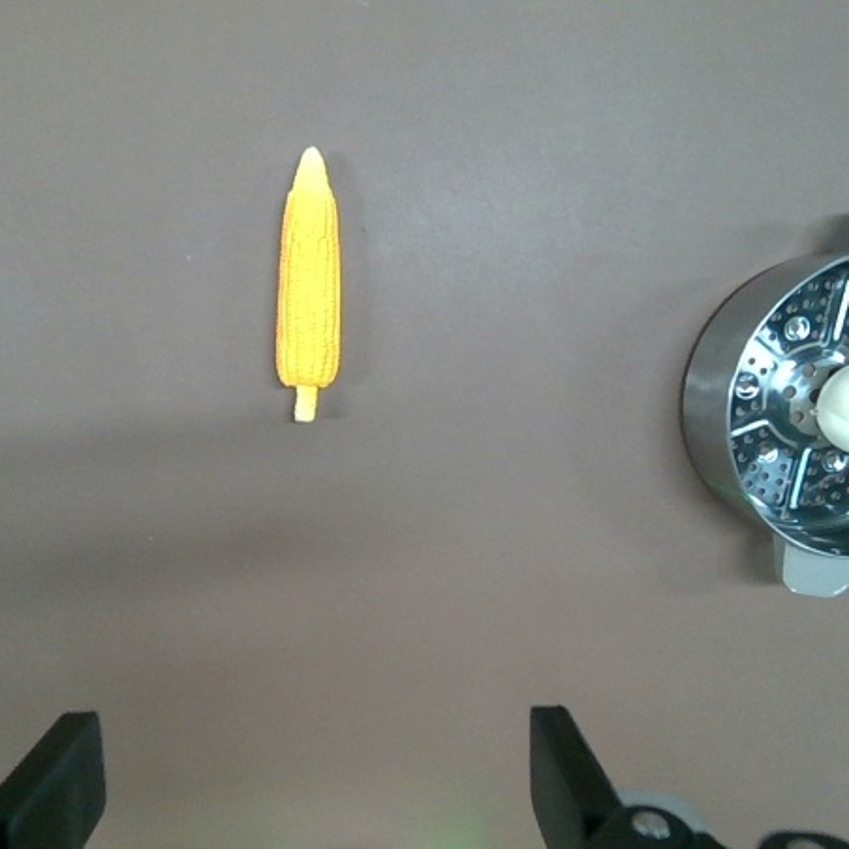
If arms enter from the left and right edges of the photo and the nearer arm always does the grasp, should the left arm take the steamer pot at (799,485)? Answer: no
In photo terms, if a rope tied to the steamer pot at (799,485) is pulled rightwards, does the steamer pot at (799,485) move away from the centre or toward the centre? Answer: away from the centre
